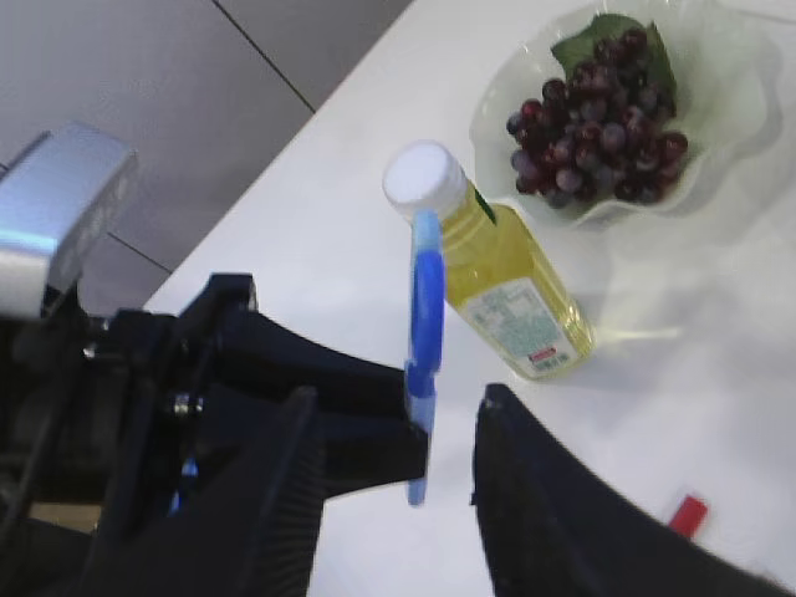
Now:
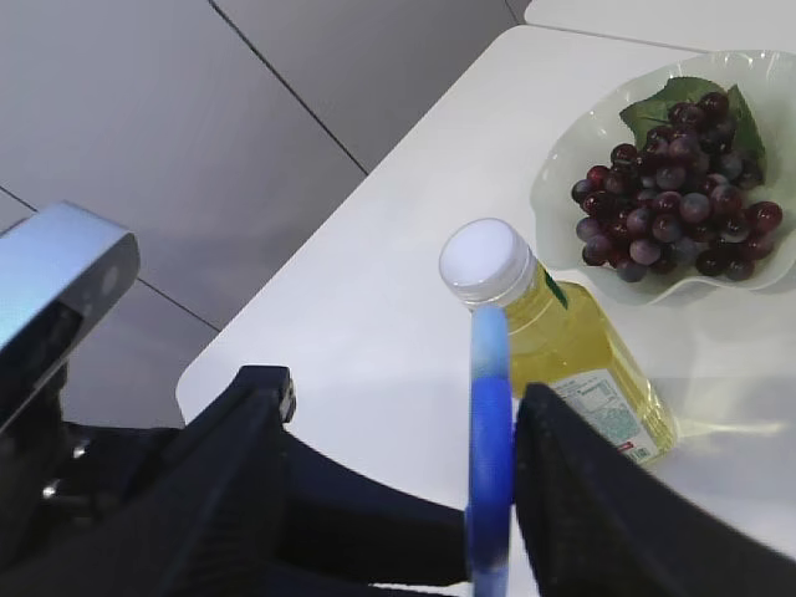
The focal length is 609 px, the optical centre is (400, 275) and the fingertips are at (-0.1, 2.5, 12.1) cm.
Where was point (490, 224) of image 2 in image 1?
[428, 147]
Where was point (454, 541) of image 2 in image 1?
[398, 391]
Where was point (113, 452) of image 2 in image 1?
[137, 323]
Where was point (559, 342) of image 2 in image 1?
[488, 255]
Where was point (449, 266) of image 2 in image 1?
[391, 184]
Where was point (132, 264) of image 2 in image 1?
[135, 178]
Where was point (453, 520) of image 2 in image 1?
[396, 375]
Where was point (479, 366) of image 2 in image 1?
[418, 248]
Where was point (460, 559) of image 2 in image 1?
[402, 403]
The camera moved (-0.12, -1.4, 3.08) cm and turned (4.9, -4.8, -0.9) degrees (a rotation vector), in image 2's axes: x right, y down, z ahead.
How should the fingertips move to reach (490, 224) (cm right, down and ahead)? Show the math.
Match in image 1: (428, 147)
Lens distortion: small
Without the rotation = (428, 147) rotated by (-4.9, 4.8, 0.9) degrees = (480, 201)
Disparity in y = 201 - 224 = -23 px
Pixels from centre = 201 - 275 = -74 px
Depth = (focal length * move down - pixels from centre * move ahead) / disparity = (609 * (-1.4) - (-74) * 3.08) / (-23) = (-852.6 - (-227.92)) / (-23) = -624.68 / (-23) = 27.2 cm
Right of the camera = (x - centre x) * depth / focal length = (490 - 400) * 27.2 / 609 = 4.0 cm
Down from the camera = (y - centre y) * depth / focal length = (224 - 275) * 27.2 / 609 = -2.3 cm
Offset = (right, down, depth) - fingertips = (4.0, -2.3, 27.2) - (-0.1, 2.5, 12.1) = (4.1, -4.8, 15.1) cm
Between the fingers? no
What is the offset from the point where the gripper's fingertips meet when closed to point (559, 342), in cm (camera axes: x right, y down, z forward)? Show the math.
Match in image 1: (488, 255)
Lens distortion: small
Without the rotation = (488, 255) rotated by (-4.9, 4.8, 0.9) degrees = (541, 309)
Disparity in y = 309 - 342 = -33 px
Pixels from centre = 309 - 275 = 34 px
Depth = (focal length * move down - pixels from centre * move ahead) / disparity = (609 * (-1.4) - 34 * 3.08) / (-33) = (-852.6 - 104.72) / (-33) = -957.32 / (-33) = 29.0 cm
Right of the camera = (x - centre x) * depth / focal length = (559 - 400) * 29.0 / 609 = 7.6 cm
Down from the camera = (y - centre y) * depth / focal length = (342 - 275) * 29.0 / 609 = 3.2 cm
Offset = (right, down, depth) - fingertips = (7.6, 3.2, 29.0) - (-0.1, 2.5, 12.1) = (7.7, 0.7, 16.9) cm
Between the fingers? no
